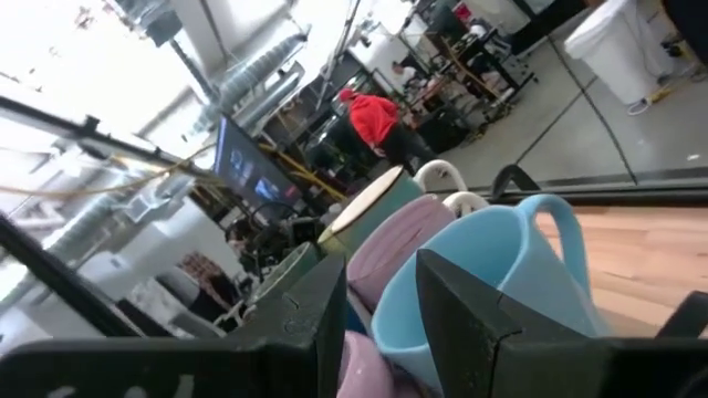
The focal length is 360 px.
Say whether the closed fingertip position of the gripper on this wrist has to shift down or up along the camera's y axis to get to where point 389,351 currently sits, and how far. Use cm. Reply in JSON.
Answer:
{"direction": "down", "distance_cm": 4.4}

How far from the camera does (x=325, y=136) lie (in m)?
5.20

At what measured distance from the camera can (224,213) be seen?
15.345 ft

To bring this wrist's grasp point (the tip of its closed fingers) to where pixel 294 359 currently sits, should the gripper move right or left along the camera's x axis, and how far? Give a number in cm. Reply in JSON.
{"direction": "left", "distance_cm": 1.8}

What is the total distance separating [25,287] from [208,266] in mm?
1652

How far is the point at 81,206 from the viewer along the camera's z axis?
3746mm

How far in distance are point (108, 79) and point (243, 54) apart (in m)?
1.73

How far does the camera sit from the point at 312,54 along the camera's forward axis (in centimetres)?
493.1

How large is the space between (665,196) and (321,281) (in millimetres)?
498

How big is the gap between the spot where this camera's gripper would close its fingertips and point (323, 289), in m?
0.04

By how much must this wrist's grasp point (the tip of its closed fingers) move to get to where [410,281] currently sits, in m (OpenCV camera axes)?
(0.024, 0.028, 0.093)

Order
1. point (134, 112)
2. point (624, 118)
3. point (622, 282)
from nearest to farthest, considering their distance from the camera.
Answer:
1. point (622, 282)
2. point (624, 118)
3. point (134, 112)

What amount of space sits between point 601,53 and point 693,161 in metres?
1.33

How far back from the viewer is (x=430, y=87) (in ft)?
15.33

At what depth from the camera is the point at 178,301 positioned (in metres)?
3.49

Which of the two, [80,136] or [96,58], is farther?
[96,58]

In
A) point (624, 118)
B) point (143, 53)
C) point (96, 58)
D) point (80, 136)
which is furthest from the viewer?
point (143, 53)

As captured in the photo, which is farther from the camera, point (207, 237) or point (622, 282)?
point (207, 237)

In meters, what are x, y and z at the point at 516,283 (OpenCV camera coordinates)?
(0.060, 0.030, 0.129)

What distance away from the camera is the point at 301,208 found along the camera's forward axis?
1.14 metres

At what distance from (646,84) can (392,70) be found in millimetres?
2980

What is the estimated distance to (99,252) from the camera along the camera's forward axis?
416.0 cm

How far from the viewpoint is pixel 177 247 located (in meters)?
4.42

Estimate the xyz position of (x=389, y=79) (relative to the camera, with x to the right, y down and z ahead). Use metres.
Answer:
(0.559, -1.697, 4.986)

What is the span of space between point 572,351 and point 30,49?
11.505ft

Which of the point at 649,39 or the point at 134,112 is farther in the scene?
the point at 134,112

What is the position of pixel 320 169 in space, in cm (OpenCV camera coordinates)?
(-43.4, -44.5, 521.5)
